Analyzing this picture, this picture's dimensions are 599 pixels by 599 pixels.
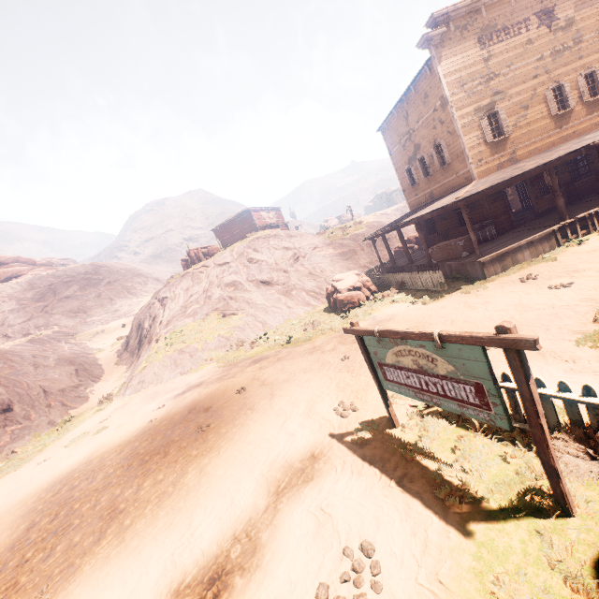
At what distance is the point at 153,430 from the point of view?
12.1 meters

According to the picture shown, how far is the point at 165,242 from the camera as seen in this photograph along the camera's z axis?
7588cm

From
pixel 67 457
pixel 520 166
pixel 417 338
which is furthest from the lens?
pixel 520 166

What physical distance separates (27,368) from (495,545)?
33.0m

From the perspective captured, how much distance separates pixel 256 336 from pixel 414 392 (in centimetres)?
1694

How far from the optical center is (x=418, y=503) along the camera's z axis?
14.0ft

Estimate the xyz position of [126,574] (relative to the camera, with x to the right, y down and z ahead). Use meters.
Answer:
(-3.05, 4.85, 5.29)

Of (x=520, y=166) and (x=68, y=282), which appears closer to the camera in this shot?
(x=520, y=166)

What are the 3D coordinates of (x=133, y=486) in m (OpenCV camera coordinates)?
(-4.61, 5.18, 8.31)

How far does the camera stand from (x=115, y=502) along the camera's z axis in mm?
7883

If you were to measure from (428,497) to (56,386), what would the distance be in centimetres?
2885

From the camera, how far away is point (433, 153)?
18.8m

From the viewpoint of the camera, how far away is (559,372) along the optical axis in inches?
226

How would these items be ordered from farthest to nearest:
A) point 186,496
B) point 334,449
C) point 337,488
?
point 186,496 → point 334,449 → point 337,488

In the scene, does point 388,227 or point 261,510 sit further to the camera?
point 388,227

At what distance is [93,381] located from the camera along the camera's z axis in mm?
26609

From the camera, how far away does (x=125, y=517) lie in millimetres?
7031

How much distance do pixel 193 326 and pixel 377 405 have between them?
19.3 m

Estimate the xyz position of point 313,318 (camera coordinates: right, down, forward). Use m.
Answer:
(0.89, 1.26, 19.69)

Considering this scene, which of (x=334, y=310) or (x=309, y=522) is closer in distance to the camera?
(x=309, y=522)

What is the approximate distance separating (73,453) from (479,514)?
638 inches

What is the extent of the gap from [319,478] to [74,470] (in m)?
11.2

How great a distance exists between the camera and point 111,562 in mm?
5746
